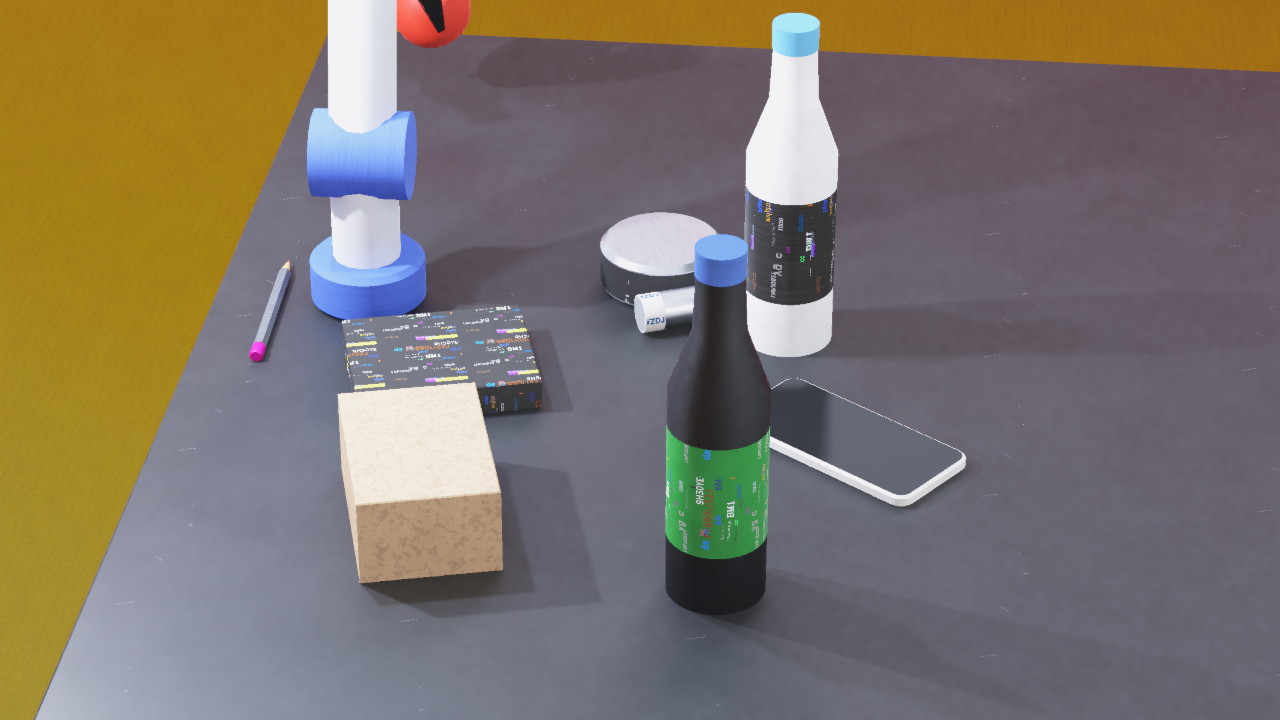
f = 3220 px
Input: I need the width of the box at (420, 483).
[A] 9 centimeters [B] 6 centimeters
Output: A
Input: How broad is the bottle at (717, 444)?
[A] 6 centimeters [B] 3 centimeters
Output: A
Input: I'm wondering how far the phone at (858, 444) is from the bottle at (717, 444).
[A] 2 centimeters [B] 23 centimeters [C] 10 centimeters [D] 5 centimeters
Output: B
